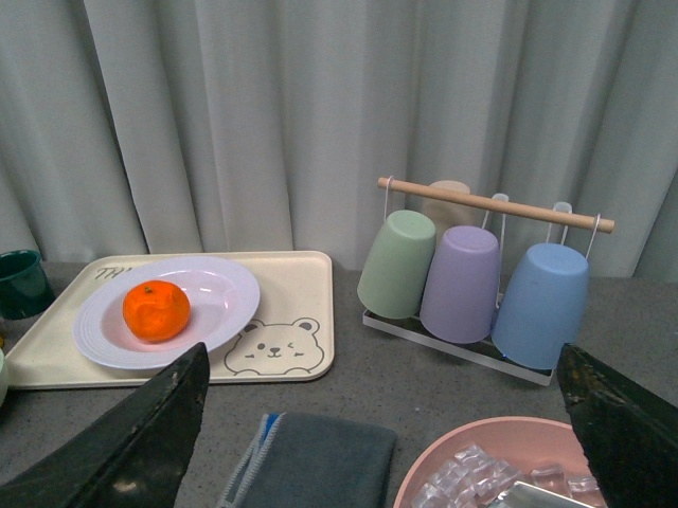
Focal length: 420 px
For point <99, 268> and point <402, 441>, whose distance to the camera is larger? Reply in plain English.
The more distant is point <99, 268>.
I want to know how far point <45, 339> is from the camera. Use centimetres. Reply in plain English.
52.6 cm or so.
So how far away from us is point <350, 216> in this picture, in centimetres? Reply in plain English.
63.3 cm from the camera.
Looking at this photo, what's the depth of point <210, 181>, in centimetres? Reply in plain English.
Close to 62.6 cm.
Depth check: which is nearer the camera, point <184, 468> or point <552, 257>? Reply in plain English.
Should be point <184, 468>.
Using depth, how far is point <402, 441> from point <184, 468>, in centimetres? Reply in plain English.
Best guess: 34.9 cm.
